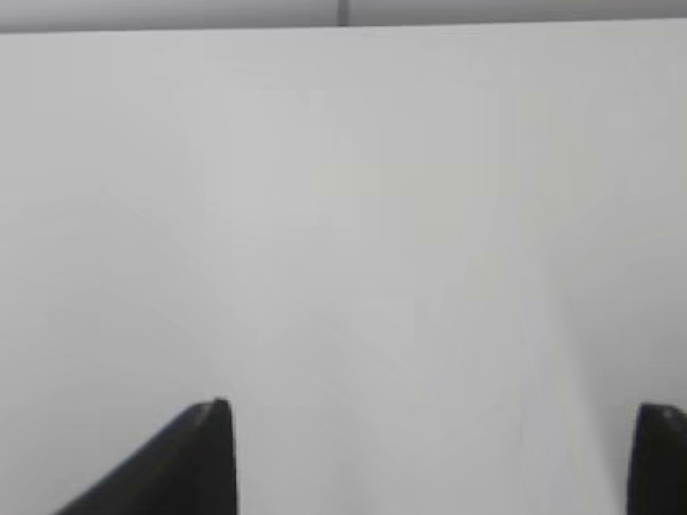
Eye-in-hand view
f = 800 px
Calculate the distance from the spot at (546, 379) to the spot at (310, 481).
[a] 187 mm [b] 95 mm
[b]

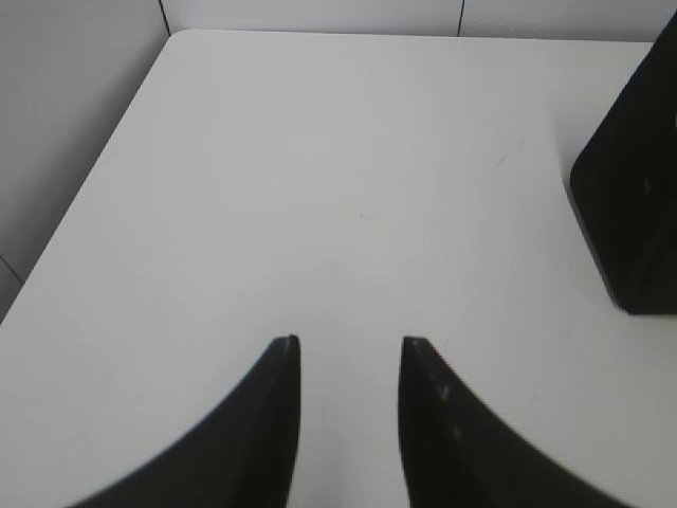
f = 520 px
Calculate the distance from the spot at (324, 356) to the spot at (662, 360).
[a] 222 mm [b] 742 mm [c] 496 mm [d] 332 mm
[a]

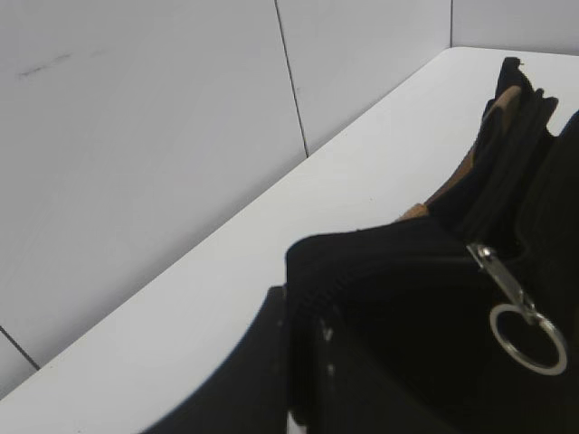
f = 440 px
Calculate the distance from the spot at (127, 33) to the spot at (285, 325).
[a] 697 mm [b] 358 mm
[b]

